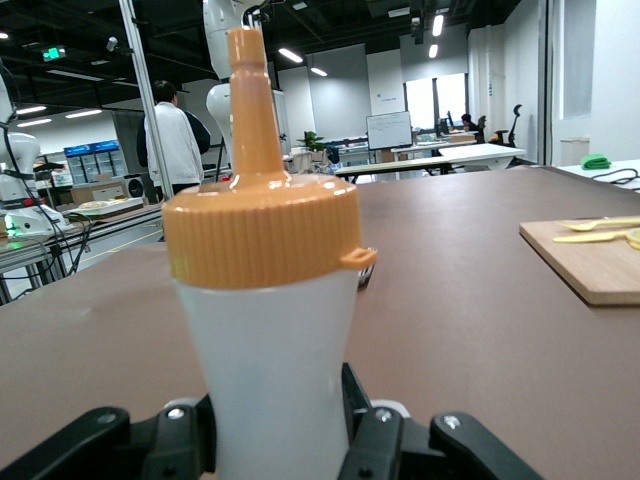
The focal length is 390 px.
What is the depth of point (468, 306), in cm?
44.5
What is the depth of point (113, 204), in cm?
187.4
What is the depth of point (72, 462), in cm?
9.2
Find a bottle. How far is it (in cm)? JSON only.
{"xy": [267, 255], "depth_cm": 9.7}
